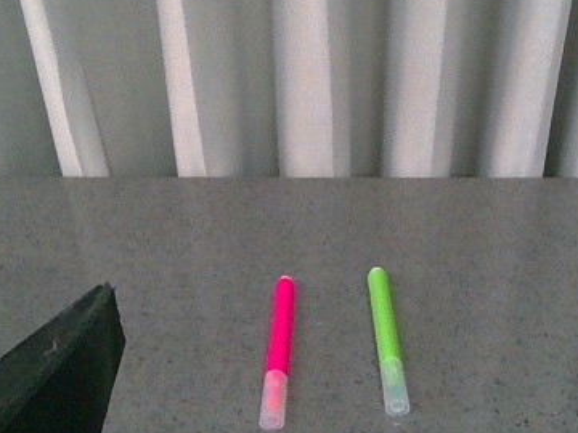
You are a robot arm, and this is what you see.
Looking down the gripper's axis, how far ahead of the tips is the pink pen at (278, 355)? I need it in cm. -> It's 23.5 cm.
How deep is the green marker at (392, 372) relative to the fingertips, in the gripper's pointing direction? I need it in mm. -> 217 mm along the approach axis.
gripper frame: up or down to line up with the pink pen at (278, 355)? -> In the gripper's frame, pointing straight at the pink pen at (278, 355) requires the gripper to move down.
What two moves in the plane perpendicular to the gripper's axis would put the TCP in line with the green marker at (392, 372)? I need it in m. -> You'd move 0.038 m to the right and 0.258 m down.
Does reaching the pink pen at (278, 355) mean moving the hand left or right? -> Confirmed: left.
